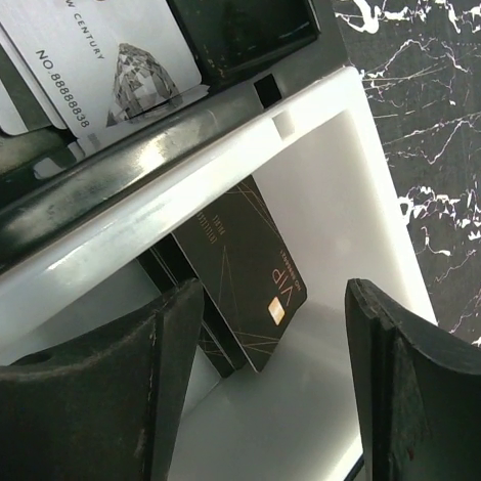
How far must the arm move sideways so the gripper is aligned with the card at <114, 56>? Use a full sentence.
The left-right offset of the card at <114, 56> with respect to the end effector is 0.053 m left.
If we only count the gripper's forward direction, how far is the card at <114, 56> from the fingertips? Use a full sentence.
In the pointing direction, the distance still to close between the jaws and the card at <114, 56> is 0.053 m.
